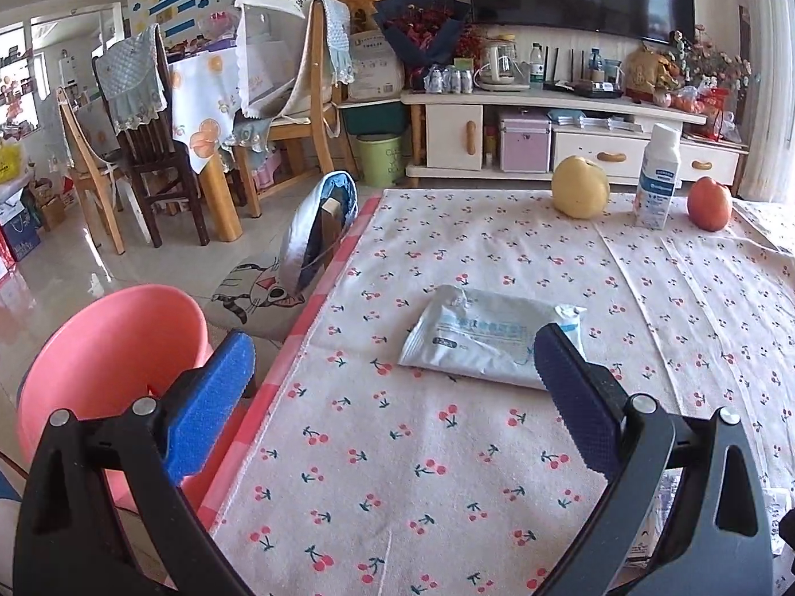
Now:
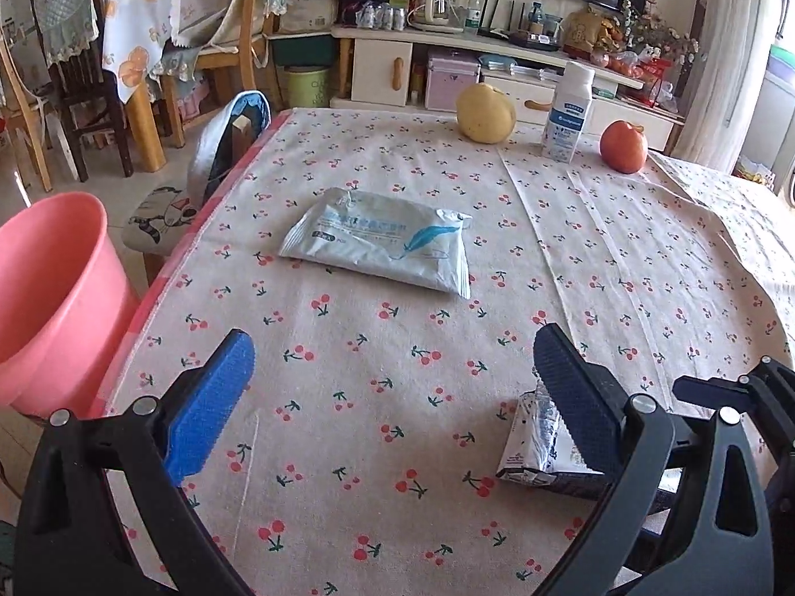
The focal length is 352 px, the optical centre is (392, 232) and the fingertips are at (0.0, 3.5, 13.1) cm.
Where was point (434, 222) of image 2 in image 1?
[553, 319]
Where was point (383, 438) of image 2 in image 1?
[516, 542]
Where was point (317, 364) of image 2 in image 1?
[449, 477]
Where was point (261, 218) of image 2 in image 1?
[372, 320]
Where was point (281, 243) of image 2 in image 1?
[400, 350]
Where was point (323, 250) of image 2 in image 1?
[447, 359]
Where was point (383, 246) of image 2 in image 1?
[506, 350]
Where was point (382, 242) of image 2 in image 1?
[505, 346]
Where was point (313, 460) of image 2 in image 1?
[448, 569]
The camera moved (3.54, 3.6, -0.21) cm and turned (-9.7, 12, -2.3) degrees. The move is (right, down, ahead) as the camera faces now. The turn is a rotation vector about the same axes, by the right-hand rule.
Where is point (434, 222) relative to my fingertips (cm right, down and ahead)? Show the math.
In image 1: (553, 319)
Lens distortion: too large to triangulate
Depth by eye ≈ 27.6 cm
Right of the camera = (x − centre x) × depth / focal length = (434 − 392) × 27.6 / 352 = 3.3 cm
Down from the camera = (y − centre y) × depth / focal length = (222 − 232) × 27.6 / 352 = -0.8 cm
Offset = (right, down, depth) − fingertips = (3.3, -0.8, 27.6) − (0.0, 3.5, 13.1) = (3.3, -4.3, 14.5) cm
Would the fingertips close on that exact spot? no
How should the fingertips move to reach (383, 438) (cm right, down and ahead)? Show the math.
In image 1: (516, 542)
Lens distortion: too large to triangulate
Depth by eye ≈ 16.4 cm
Right of the camera ≈ -0.5 cm
Down from the camera ≈ 10.9 cm
Offset = (right, down, depth) − fingertips = (-0.5, 10.9, 16.4) − (0.0, 3.5, 13.1) = (-0.5, 7.4, 3.3) cm
Would the fingertips close on that exact spot? no
